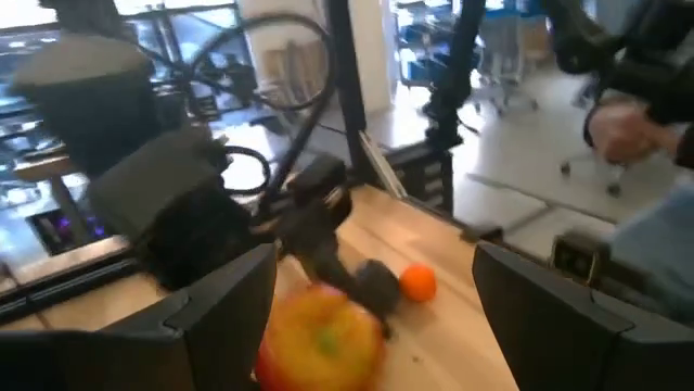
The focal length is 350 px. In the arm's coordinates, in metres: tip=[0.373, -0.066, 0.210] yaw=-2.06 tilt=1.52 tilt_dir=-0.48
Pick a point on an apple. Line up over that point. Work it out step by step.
Apple: at (323, 337)
Going straight down, the gripper lands: below the picture
Gap right in the picture ≈ -0.031 m
Gap up in the picture ≈ 0.020 m
Picture right, in the arm's axes = (cos(yaw), sin(yaw)) = (cos(-2.06), sin(-2.06)) = (-0.470, -0.883)
Picture up, in the arm's axes = (-sin(yaw), cos(yaw)) = (0.883, -0.470)
Move = gap right × picture right + gap up × picture up = -0.031 × (-0.470, -0.883) + 0.020 × (0.883, -0.470) = (0.032, 0.018) m
New position = tip + move = (0.373, -0.066) + (0.032, 0.018) = (0.405, -0.048) m
Distance to move = √(0.032² + 0.018²) = 0.037 m
Lined up before the move (within 0.02 m)? 0.037 ≥ 0.02, so no
